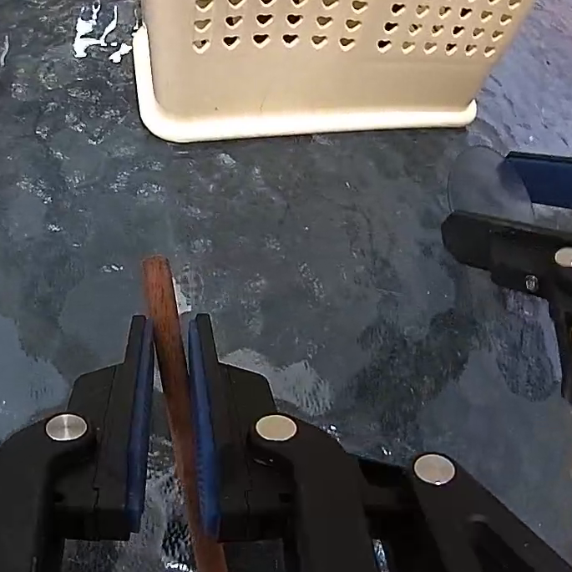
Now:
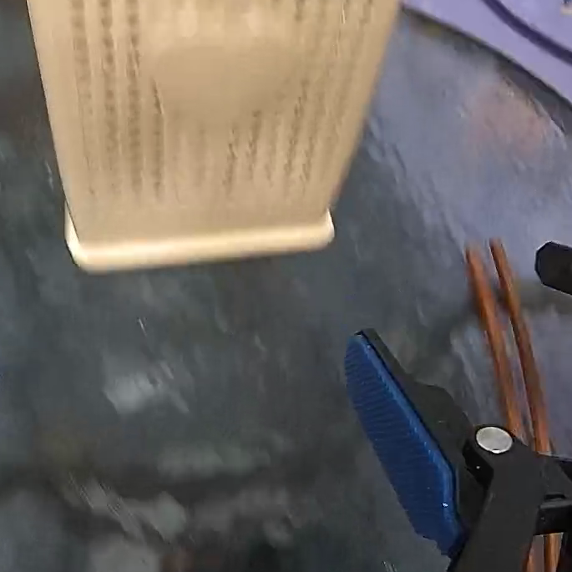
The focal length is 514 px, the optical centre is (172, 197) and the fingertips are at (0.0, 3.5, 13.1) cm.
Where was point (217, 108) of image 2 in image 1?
out of view
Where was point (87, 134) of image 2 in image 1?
out of view
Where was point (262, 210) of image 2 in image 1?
[411, 78]
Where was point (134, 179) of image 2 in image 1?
[261, 13]
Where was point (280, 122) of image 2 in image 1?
out of view
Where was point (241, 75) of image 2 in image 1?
out of view
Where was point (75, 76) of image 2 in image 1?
out of view
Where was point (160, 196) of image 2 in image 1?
[291, 41]
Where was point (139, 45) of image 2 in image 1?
out of view
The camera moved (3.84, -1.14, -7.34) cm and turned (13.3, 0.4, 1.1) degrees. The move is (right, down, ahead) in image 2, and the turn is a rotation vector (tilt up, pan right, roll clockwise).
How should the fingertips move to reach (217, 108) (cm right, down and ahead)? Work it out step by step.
Same point in image 1: out of view, so can't triangulate
Depth by eye ~ 19.1 cm
Right of the camera = (x - centre x) * depth / focal length = (217 - 172) * 19.1 / 514 = 1.7 cm
Down from the camera = (y - centre y) * depth / focal length = (108 - 197) * 19.1 / 514 = -3.3 cm
Offset = (right, down, depth) - fingertips = (1.7, -3.3, 19.1) - (0.0, 3.5, 13.1) = (1.7, -6.8, 6.0) cm
Would the fingertips close on that exact spot? no
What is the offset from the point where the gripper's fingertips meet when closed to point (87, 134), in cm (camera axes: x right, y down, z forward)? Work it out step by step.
Same point in image 1: out of view, so can't triangulate
Depth by eye ~ 19.2 cm
Right of the camera = (x - centre x) * depth / focal length = (87 - 172) * 19.2 / 514 = -3.2 cm
Down from the camera = (y - centre y) * depth / focal length = (134 - 197) * 19.2 / 514 = -2.4 cm
Offset = (right, down, depth) - fingertips = (-3.2, -2.4, 19.2) - (0.0, 3.5, 13.1) = (-3.2, -5.9, 6.1) cm
Would the fingertips close on that exact spot? no
